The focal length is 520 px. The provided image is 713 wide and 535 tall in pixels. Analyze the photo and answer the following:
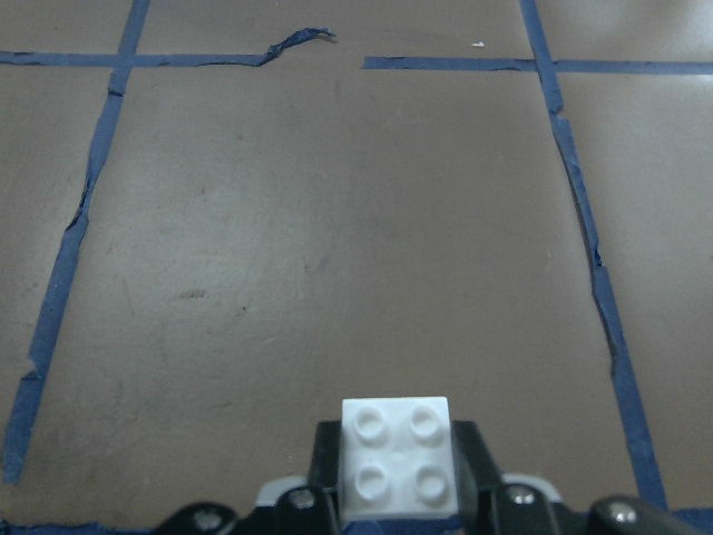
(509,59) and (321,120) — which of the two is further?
(509,59)

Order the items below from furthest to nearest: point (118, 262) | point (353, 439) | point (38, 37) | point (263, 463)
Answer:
1. point (38, 37)
2. point (118, 262)
3. point (263, 463)
4. point (353, 439)

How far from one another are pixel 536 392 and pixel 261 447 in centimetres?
11.2

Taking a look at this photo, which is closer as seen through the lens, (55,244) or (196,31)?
(55,244)

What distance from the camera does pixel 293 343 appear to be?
0.713ft

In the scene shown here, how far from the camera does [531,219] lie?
0.820 feet

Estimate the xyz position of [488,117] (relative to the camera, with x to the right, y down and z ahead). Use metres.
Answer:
(0.070, -0.081, 0.280)

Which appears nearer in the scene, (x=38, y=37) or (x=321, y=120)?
(x=321, y=120)

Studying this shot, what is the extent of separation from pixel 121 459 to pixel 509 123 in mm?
242

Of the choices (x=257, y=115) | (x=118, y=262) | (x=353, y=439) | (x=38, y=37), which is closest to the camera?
(x=353, y=439)

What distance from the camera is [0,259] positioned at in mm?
232

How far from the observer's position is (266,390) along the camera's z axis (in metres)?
0.21

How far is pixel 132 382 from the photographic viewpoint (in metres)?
0.21

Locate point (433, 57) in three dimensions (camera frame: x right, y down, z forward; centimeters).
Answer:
(4.4, -12.2, 30.0)

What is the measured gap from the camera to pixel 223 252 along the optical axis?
237mm

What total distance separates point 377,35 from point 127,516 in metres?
0.28

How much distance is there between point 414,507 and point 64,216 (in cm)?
20.6

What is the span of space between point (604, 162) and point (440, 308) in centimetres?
12.3

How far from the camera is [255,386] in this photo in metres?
0.21

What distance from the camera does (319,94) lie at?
0.28m

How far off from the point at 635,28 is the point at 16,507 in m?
0.40

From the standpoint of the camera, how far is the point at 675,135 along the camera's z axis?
0.912 feet

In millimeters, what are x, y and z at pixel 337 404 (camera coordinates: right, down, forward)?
(-9, 54, 206)
